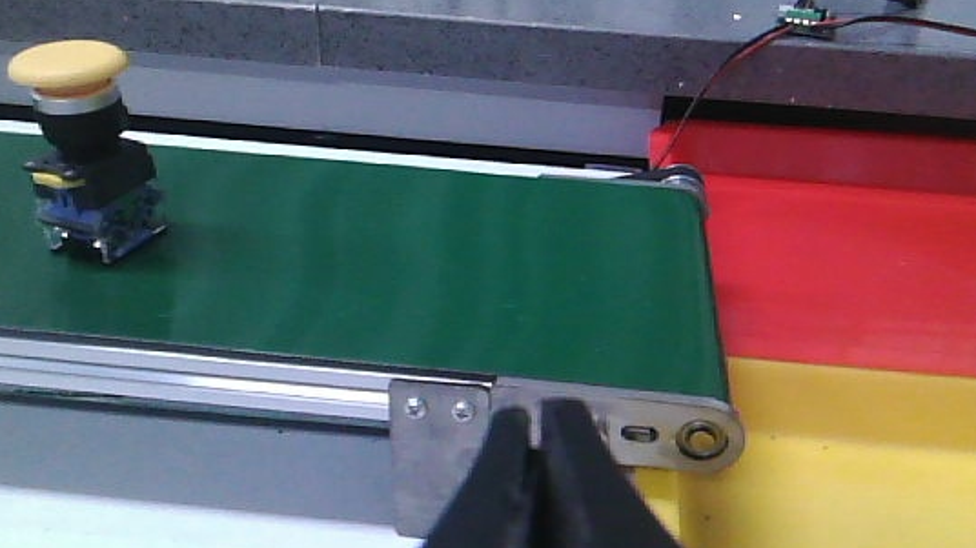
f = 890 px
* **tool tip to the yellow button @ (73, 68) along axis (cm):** 20.8
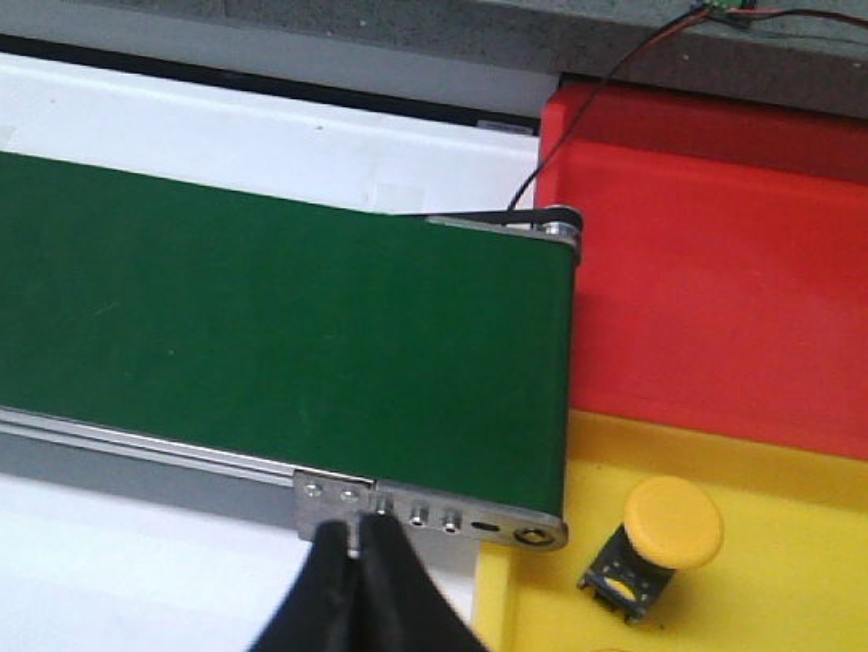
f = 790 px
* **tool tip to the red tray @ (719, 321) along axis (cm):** 34.5
